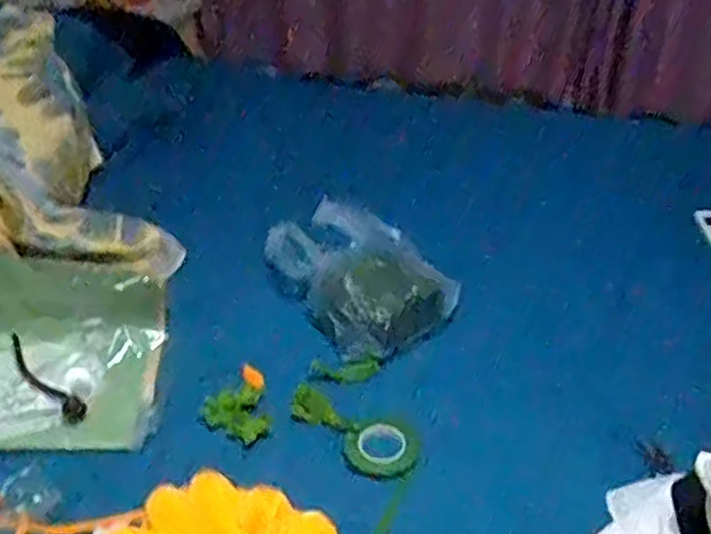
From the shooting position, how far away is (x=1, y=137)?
0.901 m

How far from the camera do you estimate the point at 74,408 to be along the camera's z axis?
725 millimetres

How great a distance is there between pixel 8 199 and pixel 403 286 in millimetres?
501

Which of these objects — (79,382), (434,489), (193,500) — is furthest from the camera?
(79,382)

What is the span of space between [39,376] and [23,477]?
123mm

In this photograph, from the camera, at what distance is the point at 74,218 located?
943mm

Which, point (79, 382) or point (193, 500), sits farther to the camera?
point (79, 382)

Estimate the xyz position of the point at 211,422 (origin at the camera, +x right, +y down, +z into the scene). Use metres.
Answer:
(-0.148, 0.160, 0.732)

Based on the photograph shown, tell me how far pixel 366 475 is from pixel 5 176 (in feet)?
1.912

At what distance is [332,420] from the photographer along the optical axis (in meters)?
0.746

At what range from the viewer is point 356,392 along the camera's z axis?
80.1 centimetres

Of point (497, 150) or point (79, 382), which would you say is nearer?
point (497, 150)

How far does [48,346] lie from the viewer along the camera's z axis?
80.3 centimetres

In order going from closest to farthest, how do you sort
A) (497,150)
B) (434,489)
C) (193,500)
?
(193,500) → (497,150) → (434,489)

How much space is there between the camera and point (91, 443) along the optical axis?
0.717m

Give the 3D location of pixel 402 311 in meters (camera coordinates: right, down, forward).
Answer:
(0.052, 0.050, 0.792)

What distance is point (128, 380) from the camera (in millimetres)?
770

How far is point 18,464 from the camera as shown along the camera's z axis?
69.3 cm

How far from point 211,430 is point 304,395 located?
102 mm

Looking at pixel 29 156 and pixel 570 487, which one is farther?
pixel 29 156

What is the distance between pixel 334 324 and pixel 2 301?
366mm

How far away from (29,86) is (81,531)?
24.69 inches

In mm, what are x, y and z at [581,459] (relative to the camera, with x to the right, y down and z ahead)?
(194, 165, 610)
